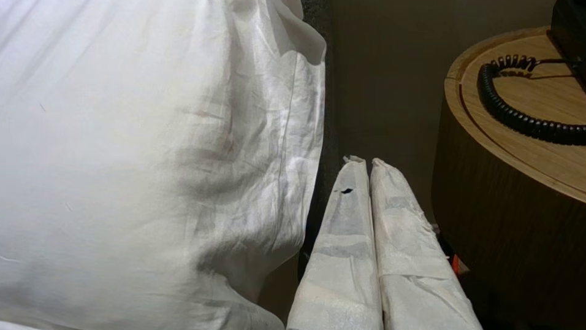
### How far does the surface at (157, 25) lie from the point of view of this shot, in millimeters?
361 millimeters from the camera.

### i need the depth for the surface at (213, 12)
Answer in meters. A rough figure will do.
Maybe 0.37 meters.

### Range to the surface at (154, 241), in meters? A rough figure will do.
It's roughly 0.25 meters from the lens.

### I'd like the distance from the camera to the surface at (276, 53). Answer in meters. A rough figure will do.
0.40 meters from the camera.

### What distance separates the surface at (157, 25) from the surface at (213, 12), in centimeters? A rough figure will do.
Just about 5 centimeters.

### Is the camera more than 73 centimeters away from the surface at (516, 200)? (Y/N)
N

